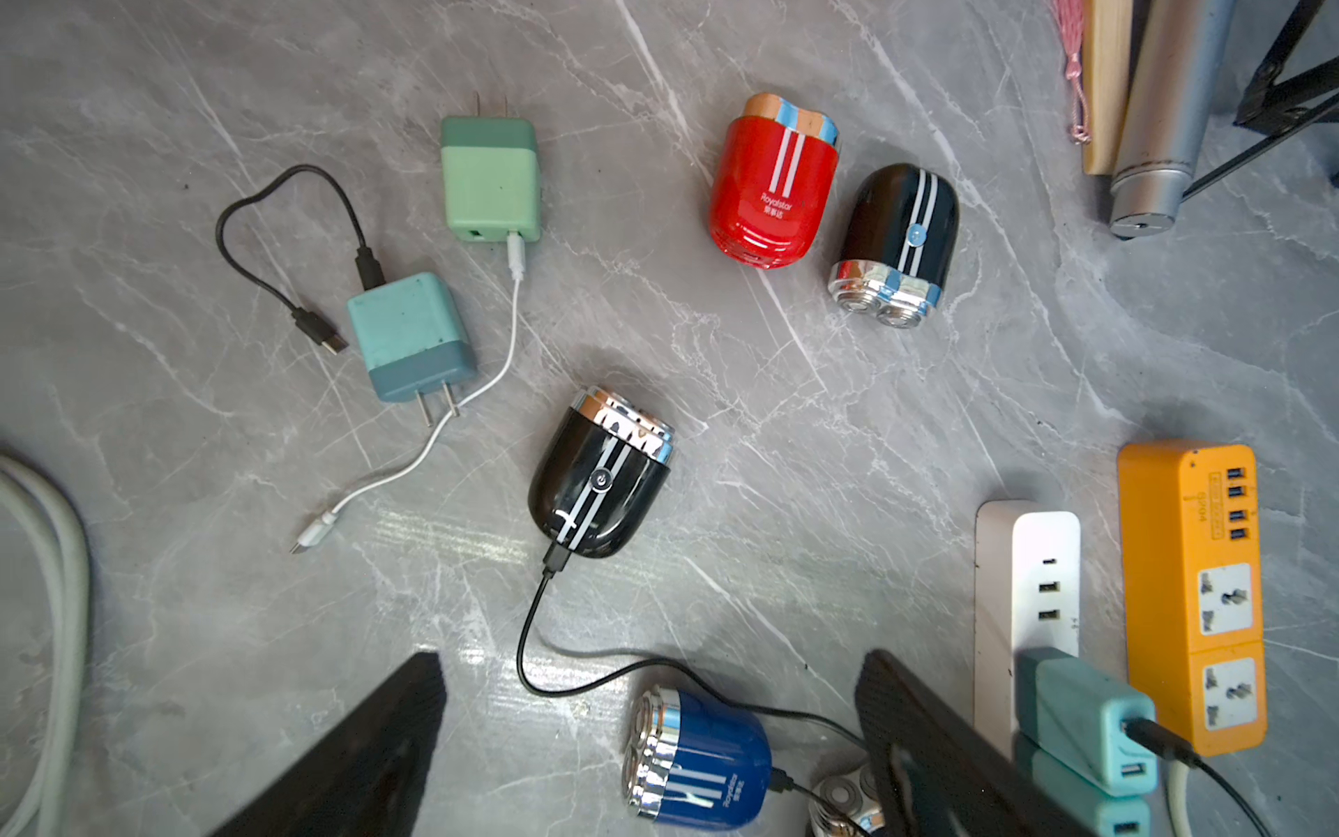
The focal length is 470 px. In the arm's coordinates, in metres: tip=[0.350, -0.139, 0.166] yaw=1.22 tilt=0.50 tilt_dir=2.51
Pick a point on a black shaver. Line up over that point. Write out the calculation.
Black shaver: at (602, 472)
Spot straight below the gripper: (615, 531)
Gap right in the image ~ -0.006 m
Gap up in the image ~ 0.025 m
Image right, in the arm's axes = (cos(yaw), sin(yaw)) = (cos(1.22), sin(1.22)) = (0.344, 0.939)
Image up, in the arm's axes = (-sin(yaw), cos(yaw)) = (-0.939, 0.344)
Move = gap right * image right + gap up * image up = -0.006 * (0.344, 0.939) + 0.025 * (-0.939, 0.344) = (-0.026, 0.003) m
New position = tip + move = (0.350, -0.139) + (-0.026, 0.003) = (0.324, -0.136) m
Length of the move = sqrt((-0.026)**2 + 0.003**2) = 0.026 m
Lined up before the move (within 0.02 m)? 0.026 >= 0.02, so no
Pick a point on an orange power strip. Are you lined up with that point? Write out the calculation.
Orange power strip: at (1188, 483)
Spot straight below the gripper: (615, 531)
Gap right in the image ~ 0.308 m
Gap up in the image ~ 0.014 m
Image right, in the arm's axes = (cos(yaw), sin(yaw)) = (cos(1.22), sin(1.22)) = (0.344, 0.939)
Image up, in the arm's axes = (-sin(yaw), cos(yaw)) = (-0.939, 0.344)
Move = gap right * image right + gap up * image up = 0.308 * (0.344, 0.939) + 0.014 * (-0.939, 0.344) = (0.093, 0.294) m
New position = tip + move = (0.350, -0.139) + (0.093, 0.294) = (0.443, 0.155) m
Length of the move = sqrt(0.093**2 + 0.294**2) = 0.308 m
Lined up (within 0.02 m)? 0.308 >= 0.02, so no
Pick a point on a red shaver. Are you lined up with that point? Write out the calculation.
Red shaver: at (778, 161)
Spot straight below the gripper: (615, 531)
Gap right in the image ~ 0.077 m
Gap up in the image ~ 0.160 m
Image right, in the arm's axes = (cos(yaw), sin(yaw)) = (cos(1.22), sin(1.22)) = (0.344, 0.939)
Image up, in the arm's axes = (-sin(yaw), cos(yaw)) = (-0.939, 0.344)
Move = gap right * image right + gap up * image up = 0.077 * (0.344, 0.939) + 0.160 * (-0.939, 0.344) = (-0.124, 0.127) m
New position = tip + move = (0.350, -0.139) + (-0.124, 0.127) = (0.226, -0.012) m
Length of the move = sqrt((-0.124)**2 + 0.127**2) = 0.177 m
Lined up (within 0.02 m)? 0.177 >= 0.02, so no
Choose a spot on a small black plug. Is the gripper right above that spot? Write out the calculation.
Small black plug: at (314, 326)
Spot straight below the gripper: (615, 531)
Gap right in the image ~ -0.138 m
Gap up in the image ~ 0.089 m
Image right, in the arm's axes = (cos(yaw), sin(yaw)) = (cos(1.22), sin(1.22)) = (0.344, 0.939)
Image up, in the arm's axes = (-sin(yaw), cos(yaw)) = (-0.939, 0.344)
Move = gap right * image right + gap up * image up = -0.138 * (0.344, 0.939) + 0.089 * (-0.939, 0.344) = (-0.131, -0.099) m
New position = tip + move = (0.350, -0.139) + (-0.131, -0.099) = (0.219, -0.238) m
Length of the move = sqrt((-0.131)**2 + (-0.099)**2) = 0.164 m
Lined up (within 0.02 m)? 0.164 >= 0.02, so no
